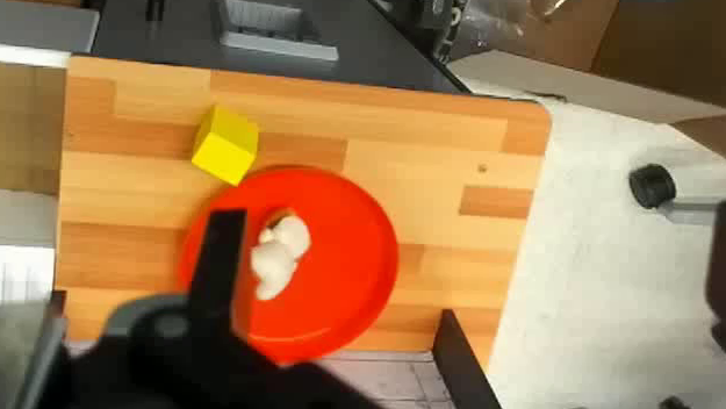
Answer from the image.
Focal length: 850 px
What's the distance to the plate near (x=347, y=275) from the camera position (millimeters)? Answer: ~740 mm
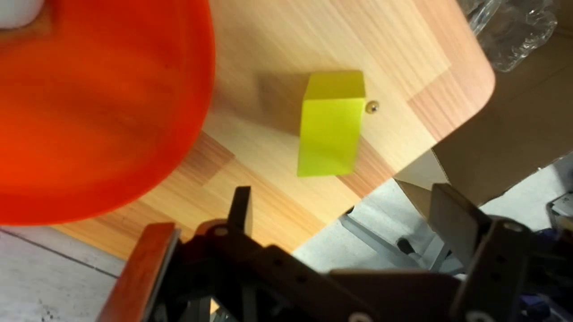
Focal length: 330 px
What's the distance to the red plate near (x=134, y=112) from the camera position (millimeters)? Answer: ~165 mm
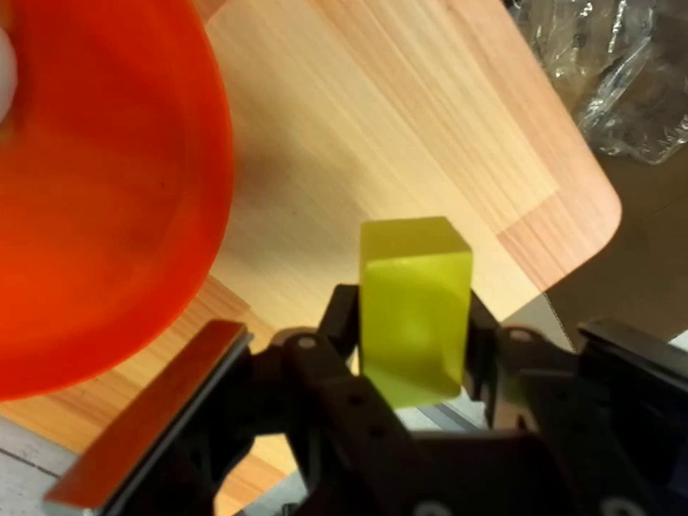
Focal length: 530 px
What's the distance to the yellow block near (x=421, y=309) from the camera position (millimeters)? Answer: ~137 mm
